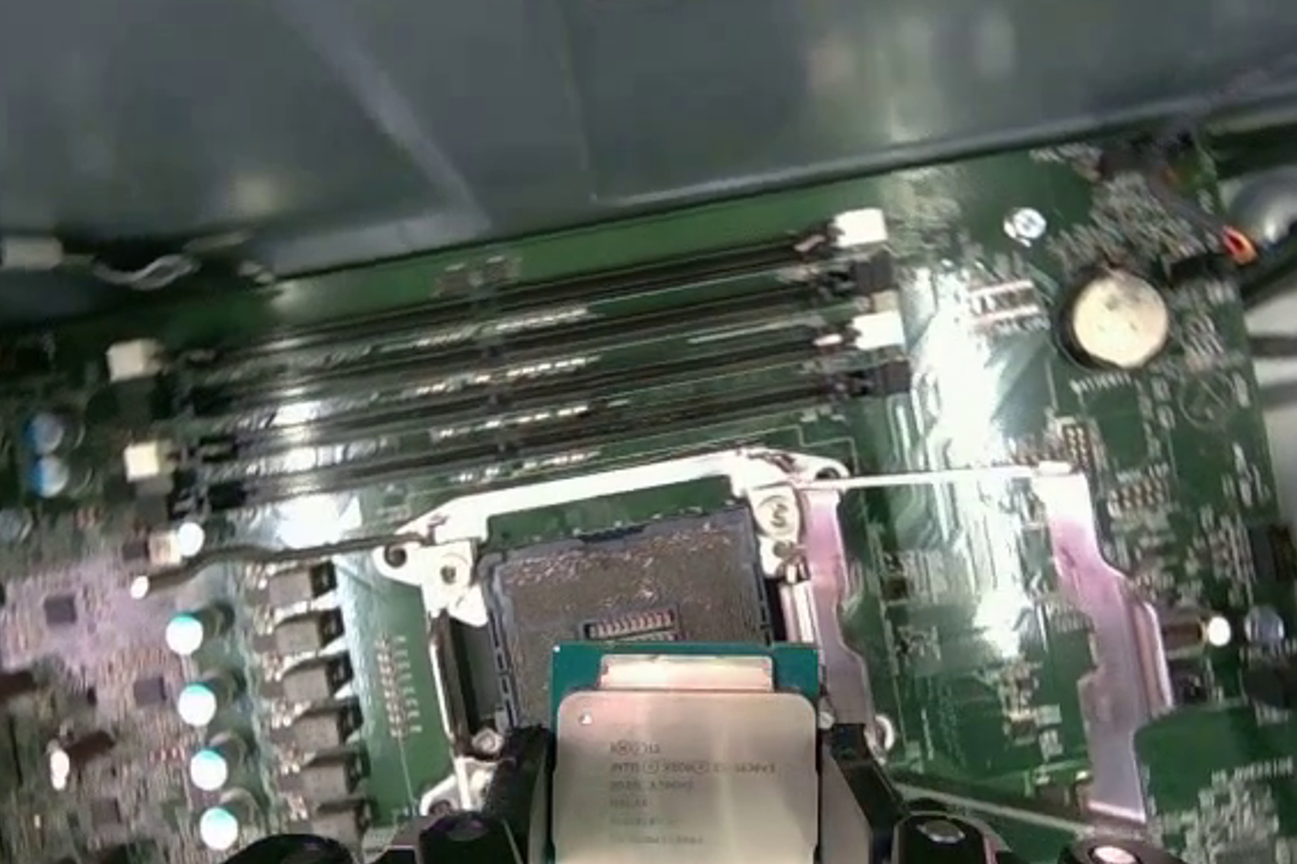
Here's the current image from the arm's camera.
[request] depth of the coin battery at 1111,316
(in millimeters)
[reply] The coin battery at 1111,316 sits about 191 mm away.
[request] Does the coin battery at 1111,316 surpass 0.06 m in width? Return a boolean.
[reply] False
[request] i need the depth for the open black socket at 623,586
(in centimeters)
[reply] I'd say 19.4 cm.
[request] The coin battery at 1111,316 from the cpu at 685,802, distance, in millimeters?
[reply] Close to 131 mm.
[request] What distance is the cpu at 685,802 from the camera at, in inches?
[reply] The camera is 5.9 in from the cpu at 685,802.
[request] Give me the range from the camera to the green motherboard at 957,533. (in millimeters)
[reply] Approximately 197 mm.
